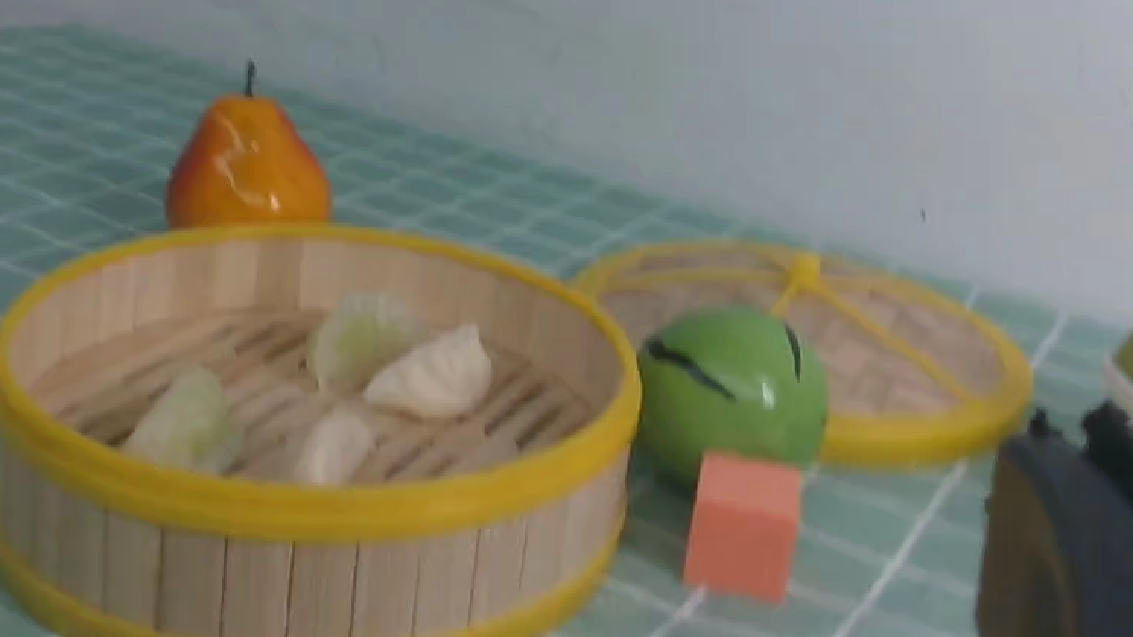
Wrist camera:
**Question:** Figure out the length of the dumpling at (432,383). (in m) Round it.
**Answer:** 0.04

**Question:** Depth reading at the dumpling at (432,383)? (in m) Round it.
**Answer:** 0.52

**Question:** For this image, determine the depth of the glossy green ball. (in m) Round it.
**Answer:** 0.52

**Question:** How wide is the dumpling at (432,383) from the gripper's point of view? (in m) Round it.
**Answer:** 0.03

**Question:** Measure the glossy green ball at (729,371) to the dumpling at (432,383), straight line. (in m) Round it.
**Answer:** 0.11

